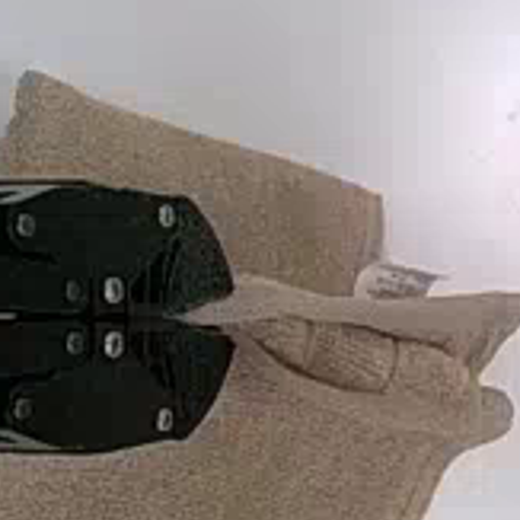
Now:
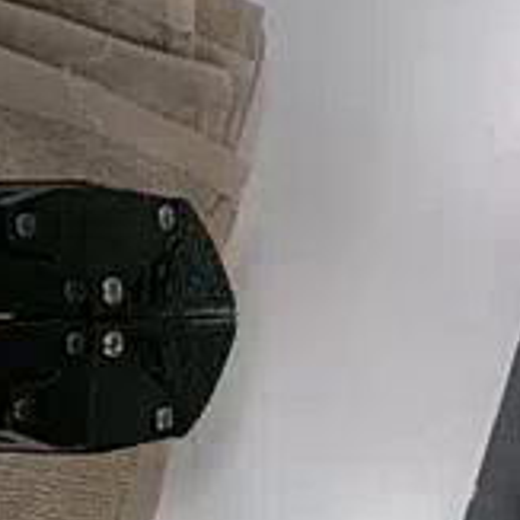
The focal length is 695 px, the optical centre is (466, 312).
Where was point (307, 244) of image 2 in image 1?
[406, 206]
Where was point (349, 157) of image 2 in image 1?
[417, 142]
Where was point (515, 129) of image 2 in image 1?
out of view
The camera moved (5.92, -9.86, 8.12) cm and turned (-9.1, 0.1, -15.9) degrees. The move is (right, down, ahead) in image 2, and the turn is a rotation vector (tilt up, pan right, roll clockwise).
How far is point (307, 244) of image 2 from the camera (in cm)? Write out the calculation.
Match in image 1: (406, 206)
Lens distortion: small
Without the rotation = (406, 206) rotated by (9.1, -0.1, 15.9) degrees = (451, 77)
Parallax in y = 77 − 244 = -167 px
Pixels from centre = 77 − 312 = -235 px
Depth = (focal length × move down − pixels from centre × move ahead) / parallax = (695 × (-9.86) − (-235) × 8.12) / (-167) = (-6852.7 − (-1908.2)) / (-167) = -4944.5 / (-167) = 29.6 cm
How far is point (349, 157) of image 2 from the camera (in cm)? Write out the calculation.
Match in image 1: (417, 142)
Lens distortion: small
Without the rotation = (417, 142) rotated by (9.1, -0.1, 15.9) degrees = (480, 13)
Parallax in y = 13 − 157 = -144 px
Pixels from centre = 13 − 312 = -299 px
Depth = (focal length × move down − pixels from centre × move ahead) / parallax = (695 × (-9.86) − (-299) × 8.12) / (-144) = (-6852.7 − (-2427.88)) / (-144) = -4424.82 / (-144) = 30.7 cm
